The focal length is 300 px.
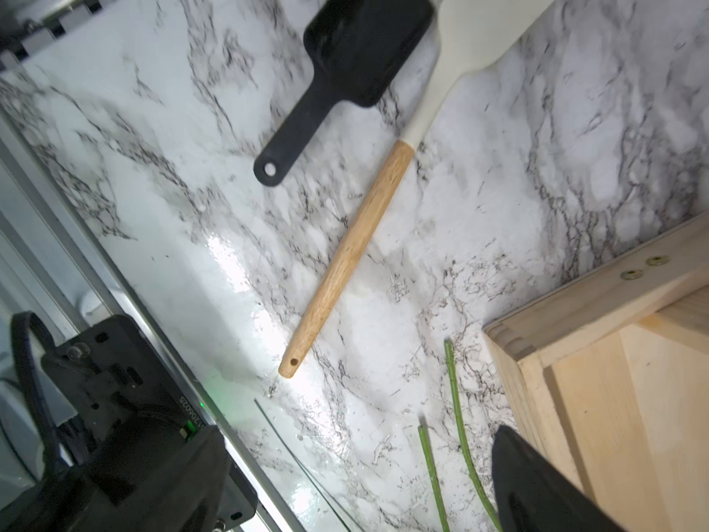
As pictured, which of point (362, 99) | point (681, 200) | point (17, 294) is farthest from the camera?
point (681, 200)

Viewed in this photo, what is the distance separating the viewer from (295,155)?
7.15 inches

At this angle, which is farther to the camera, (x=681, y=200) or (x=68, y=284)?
(x=681, y=200)

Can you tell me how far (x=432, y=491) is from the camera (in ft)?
0.893

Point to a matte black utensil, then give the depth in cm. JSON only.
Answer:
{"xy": [332, 78], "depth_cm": 17.4}

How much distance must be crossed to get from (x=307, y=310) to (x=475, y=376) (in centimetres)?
15.2

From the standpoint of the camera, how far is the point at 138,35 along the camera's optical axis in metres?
0.181

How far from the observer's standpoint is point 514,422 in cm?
26.5

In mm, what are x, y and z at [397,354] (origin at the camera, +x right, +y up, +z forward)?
(35, -67, 240)

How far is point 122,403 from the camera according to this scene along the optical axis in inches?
8.48

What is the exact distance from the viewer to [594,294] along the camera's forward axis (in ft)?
0.709

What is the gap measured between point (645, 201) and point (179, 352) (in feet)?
1.246

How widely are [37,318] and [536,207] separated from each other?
0.357 meters

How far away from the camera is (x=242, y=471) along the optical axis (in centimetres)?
25.2

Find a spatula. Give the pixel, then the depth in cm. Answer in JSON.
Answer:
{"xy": [354, 248], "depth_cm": 20.3}

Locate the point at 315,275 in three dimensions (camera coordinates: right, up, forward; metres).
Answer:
(-0.029, -0.007, 0.221)

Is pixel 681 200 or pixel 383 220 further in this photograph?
pixel 681 200

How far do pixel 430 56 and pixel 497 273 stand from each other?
0.504 ft

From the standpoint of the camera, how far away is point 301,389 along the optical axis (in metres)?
0.241
